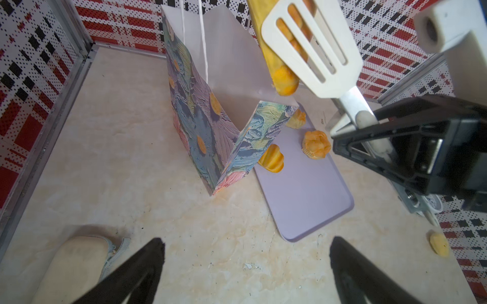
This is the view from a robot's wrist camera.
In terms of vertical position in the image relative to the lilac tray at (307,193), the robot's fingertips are further down.
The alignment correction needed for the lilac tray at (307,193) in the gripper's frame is 17.4 cm to the right and 23.2 cm down.
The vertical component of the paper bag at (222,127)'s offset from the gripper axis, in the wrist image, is 1.6 cm up.
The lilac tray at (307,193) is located 43.0 cm from the end effector's fingertips.
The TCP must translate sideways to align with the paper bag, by 2.8 cm to the left.
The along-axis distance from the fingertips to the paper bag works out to 14.1 cm.
